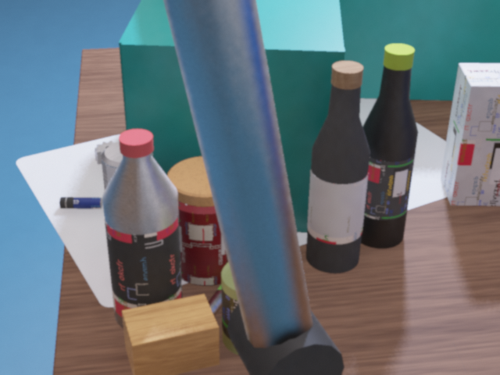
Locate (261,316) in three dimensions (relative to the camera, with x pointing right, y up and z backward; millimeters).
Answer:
(8, -89, -548)

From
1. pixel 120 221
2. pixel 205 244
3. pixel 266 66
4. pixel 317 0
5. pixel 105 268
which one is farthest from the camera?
pixel 317 0

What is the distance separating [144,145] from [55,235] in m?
1.694

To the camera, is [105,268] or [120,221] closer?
[120,221]

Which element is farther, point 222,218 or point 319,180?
point 319,180

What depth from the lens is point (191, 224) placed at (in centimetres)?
80.0

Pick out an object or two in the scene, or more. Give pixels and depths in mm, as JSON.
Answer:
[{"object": "battery", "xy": [80, 202], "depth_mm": 962}]

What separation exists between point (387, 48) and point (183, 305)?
330 mm

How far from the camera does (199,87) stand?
44.5cm

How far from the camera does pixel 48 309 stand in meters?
2.036

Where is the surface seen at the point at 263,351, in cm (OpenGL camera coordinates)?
(1.0, -11.7, -56.8)

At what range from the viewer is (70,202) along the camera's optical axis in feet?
3.156

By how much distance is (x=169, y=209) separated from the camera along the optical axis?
0.723 m

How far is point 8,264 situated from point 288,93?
61.47 inches

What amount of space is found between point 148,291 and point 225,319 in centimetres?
7.8

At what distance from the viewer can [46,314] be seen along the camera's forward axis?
6.631 ft

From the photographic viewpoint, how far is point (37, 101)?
305.7cm

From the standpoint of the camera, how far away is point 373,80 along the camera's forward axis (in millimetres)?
1219
